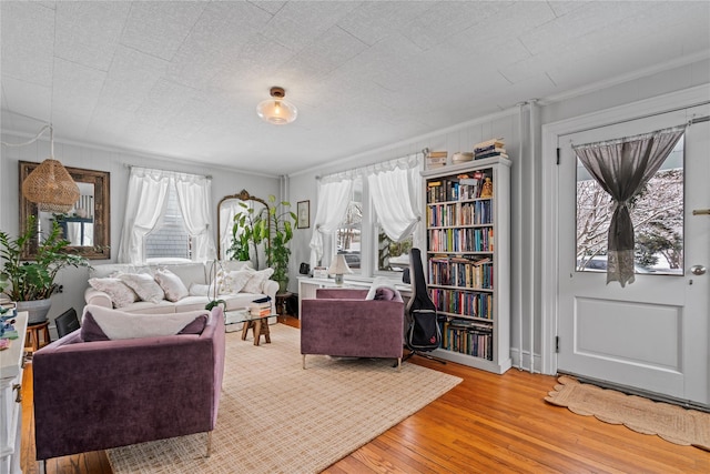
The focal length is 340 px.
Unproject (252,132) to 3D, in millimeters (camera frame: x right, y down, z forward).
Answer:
(-1196, -1215, 4000)

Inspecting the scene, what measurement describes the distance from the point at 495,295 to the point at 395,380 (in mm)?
1184

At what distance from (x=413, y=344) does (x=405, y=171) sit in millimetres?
2104

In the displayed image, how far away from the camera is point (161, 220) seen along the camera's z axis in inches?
196

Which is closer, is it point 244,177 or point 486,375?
point 486,375

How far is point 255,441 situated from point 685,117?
3.68m

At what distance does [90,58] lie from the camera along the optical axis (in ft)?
7.89

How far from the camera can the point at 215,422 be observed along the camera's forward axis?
6.77 ft

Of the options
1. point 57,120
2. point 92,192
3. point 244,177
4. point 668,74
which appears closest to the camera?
point 668,74

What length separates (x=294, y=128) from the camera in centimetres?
388

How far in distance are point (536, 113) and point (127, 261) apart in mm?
5230

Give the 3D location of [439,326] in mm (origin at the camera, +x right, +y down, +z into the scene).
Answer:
(883, 935, 3572)

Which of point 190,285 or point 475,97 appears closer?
point 475,97

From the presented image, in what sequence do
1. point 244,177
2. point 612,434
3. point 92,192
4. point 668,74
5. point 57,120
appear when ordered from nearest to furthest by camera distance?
point 612,434 → point 668,74 → point 57,120 → point 92,192 → point 244,177

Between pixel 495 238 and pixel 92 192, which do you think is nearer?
pixel 495 238

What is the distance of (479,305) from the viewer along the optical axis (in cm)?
330

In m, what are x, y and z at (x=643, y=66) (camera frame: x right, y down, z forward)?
(2.13, -1.26, 2.53)

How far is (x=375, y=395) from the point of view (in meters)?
2.64

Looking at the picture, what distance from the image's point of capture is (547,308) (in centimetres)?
310

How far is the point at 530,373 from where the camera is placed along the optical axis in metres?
3.13

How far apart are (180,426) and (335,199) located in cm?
391

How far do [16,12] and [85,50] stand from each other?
0.39 m

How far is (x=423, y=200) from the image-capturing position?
373 centimetres
